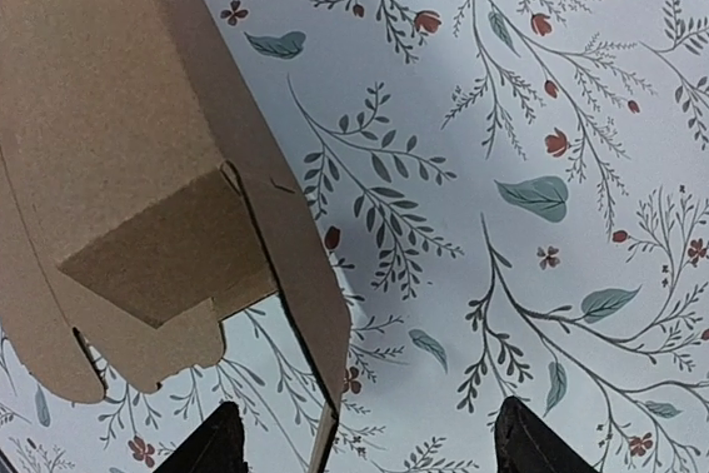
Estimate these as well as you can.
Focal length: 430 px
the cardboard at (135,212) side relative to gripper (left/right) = left
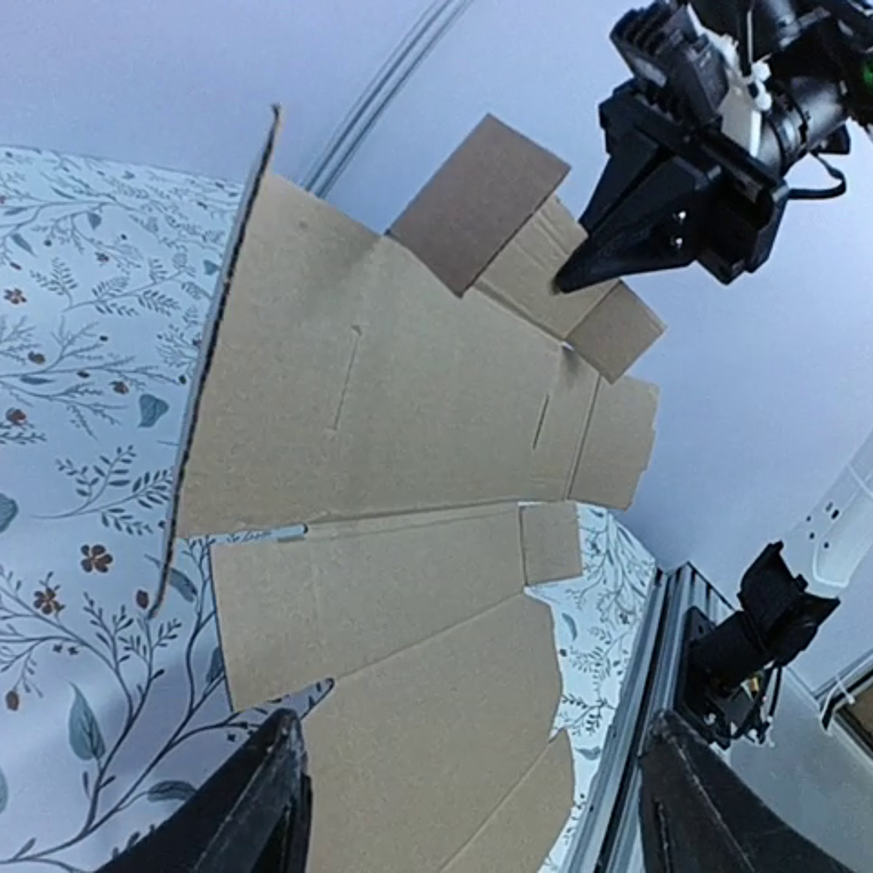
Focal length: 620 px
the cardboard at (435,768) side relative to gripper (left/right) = left
